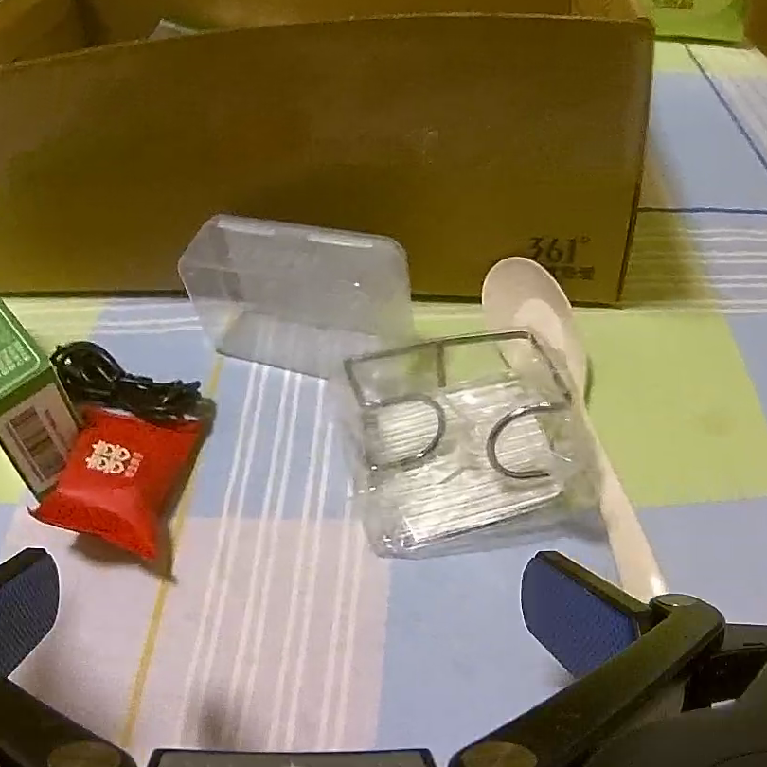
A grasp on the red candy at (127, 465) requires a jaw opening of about 4 cm.
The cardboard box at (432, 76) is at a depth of 22 cm.
